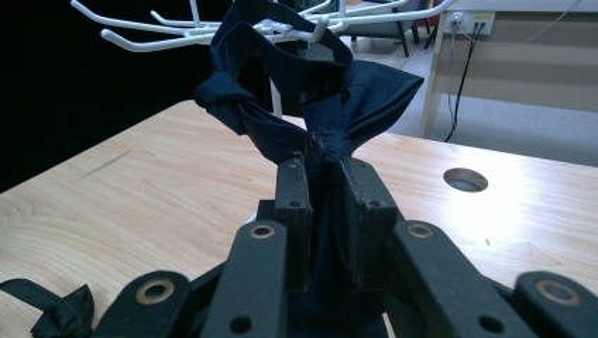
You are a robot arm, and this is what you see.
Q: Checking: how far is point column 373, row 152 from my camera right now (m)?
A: ~0.433 m
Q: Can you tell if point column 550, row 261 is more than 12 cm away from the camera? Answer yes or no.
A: yes
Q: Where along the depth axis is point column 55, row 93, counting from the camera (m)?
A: ~0.936 m
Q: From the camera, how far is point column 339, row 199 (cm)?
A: ~9.6 cm
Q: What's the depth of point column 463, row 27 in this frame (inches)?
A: ~46.8 in
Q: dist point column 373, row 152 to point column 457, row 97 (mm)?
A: ~1135 mm
